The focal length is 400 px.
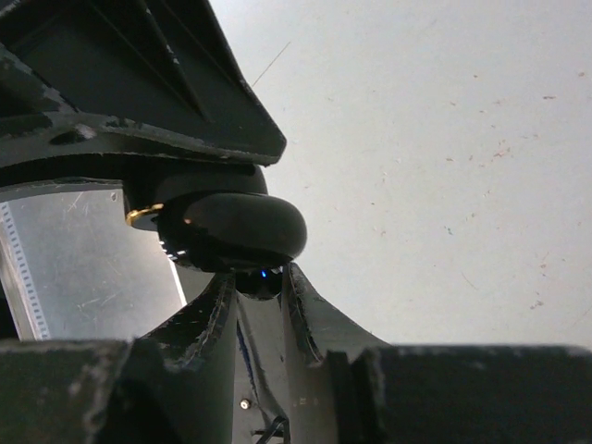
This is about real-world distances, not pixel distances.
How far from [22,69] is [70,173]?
4.7 cm

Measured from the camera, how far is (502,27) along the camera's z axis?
245 mm

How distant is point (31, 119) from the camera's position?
67mm

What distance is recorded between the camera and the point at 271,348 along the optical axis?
0.376 meters

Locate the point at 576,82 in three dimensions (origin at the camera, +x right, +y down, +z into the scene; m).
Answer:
(0.156, -0.078, 0.234)

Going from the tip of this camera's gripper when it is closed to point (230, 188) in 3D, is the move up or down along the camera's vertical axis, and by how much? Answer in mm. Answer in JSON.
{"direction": "up", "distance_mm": 28}

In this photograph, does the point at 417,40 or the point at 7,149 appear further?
the point at 417,40

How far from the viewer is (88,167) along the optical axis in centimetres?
11.5

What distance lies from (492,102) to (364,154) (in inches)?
3.42

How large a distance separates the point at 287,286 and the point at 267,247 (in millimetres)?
13

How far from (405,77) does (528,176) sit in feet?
0.328

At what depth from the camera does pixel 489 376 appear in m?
0.034

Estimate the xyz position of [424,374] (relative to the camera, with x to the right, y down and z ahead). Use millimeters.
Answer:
(11, 13, 34)

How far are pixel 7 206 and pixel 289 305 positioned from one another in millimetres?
667

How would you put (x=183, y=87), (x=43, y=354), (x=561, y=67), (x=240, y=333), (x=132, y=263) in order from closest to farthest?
(x=43, y=354)
(x=183, y=87)
(x=561, y=67)
(x=240, y=333)
(x=132, y=263)

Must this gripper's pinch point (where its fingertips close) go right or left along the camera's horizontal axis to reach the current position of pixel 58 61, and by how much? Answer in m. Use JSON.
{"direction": "left", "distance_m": 0.040}

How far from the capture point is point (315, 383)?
0.165 feet

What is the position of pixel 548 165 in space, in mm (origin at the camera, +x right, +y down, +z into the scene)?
(149, -34, 248)

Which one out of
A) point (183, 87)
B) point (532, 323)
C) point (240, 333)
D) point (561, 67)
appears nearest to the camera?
point (183, 87)

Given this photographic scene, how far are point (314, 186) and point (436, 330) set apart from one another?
142mm

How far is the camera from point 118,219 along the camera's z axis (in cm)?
45.6

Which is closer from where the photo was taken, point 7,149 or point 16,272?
point 7,149

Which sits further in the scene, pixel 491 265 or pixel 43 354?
pixel 491 265

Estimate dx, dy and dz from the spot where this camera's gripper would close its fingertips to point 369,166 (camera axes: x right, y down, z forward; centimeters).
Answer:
(6.7, -5.9, 15.2)

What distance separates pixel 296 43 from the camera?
31.0 cm

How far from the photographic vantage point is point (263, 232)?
114mm

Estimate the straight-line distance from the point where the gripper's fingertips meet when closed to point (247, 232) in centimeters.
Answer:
4.0
